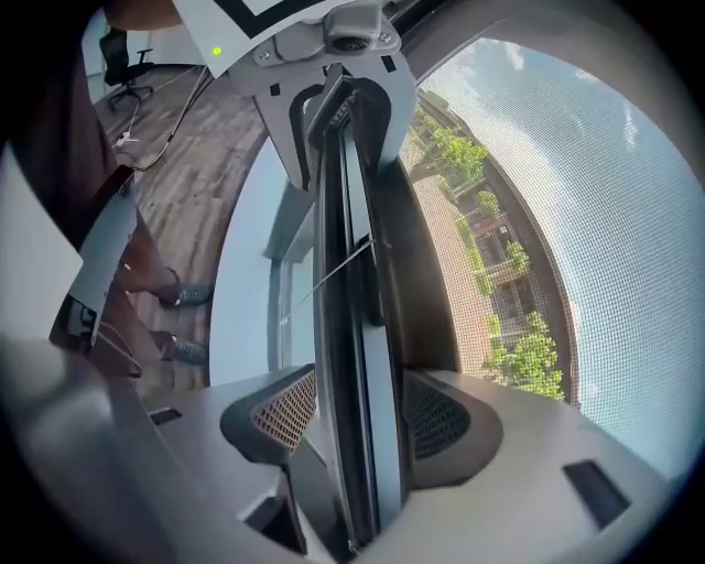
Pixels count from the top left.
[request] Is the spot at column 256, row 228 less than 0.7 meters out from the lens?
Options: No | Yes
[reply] No
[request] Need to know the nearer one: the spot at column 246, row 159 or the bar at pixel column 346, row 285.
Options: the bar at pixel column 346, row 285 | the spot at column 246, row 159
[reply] the bar at pixel column 346, row 285
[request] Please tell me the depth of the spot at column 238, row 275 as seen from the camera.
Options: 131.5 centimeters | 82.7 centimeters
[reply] 82.7 centimeters
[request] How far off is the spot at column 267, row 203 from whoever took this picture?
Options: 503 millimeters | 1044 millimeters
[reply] 1044 millimeters
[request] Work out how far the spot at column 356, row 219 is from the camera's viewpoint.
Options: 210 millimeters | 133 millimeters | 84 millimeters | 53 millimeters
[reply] 210 millimeters
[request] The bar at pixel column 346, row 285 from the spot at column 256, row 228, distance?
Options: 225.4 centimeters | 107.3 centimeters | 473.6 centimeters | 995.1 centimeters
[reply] 107.3 centimeters
